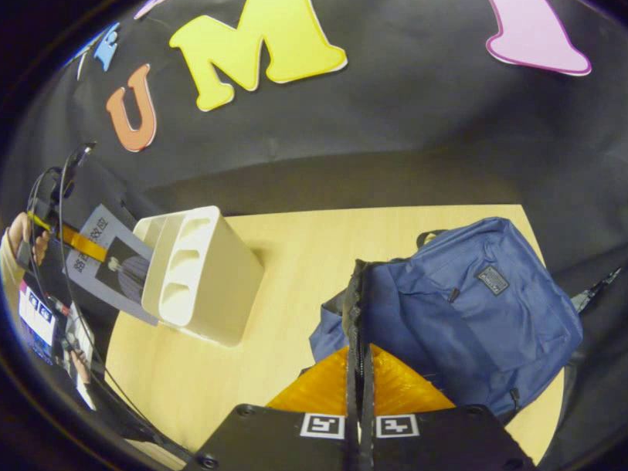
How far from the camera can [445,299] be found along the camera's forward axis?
0.320m

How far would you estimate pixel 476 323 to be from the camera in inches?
10.88

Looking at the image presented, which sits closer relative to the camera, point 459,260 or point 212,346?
point 459,260

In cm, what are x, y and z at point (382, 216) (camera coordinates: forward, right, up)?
(55.4, 15.3, 5.1)

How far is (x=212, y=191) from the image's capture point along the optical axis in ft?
2.220

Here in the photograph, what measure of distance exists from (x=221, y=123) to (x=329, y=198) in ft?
1.069

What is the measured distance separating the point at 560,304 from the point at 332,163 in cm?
48.6

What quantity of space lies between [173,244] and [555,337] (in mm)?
733

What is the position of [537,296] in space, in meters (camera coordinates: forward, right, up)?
(0.244, 0.309, -0.090)

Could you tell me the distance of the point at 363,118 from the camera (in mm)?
393

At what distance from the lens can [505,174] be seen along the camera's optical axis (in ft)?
1.194

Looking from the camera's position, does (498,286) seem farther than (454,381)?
Yes

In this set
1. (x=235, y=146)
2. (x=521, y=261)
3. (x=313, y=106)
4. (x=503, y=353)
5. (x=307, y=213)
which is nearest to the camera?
(x=503, y=353)

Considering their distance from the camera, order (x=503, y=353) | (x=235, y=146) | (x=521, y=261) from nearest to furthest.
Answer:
1. (x=503, y=353)
2. (x=521, y=261)
3. (x=235, y=146)

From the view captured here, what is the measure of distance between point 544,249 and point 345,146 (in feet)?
1.775

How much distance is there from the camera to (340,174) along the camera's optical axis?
0.511 m

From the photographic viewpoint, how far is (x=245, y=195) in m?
0.658

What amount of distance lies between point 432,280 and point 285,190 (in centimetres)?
40.5

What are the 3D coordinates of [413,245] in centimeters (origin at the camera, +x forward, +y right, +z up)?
(47.0, 19.4, -1.9)

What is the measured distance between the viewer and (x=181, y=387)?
0.420m

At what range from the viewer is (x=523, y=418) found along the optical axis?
0.573 ft

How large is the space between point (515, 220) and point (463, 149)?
0.682 feet

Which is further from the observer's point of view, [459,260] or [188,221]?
[188,221]
